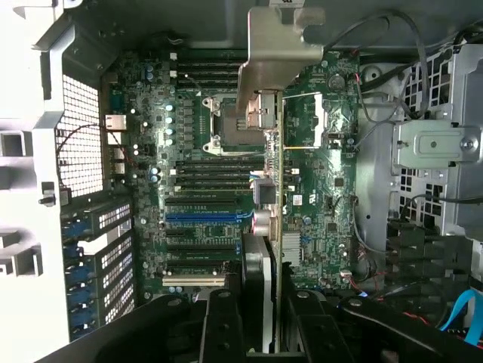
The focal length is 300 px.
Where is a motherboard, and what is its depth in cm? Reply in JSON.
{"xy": [190, 165], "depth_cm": 37.3}
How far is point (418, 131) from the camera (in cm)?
29.8
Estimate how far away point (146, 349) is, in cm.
8.7
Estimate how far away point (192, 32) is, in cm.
32.6
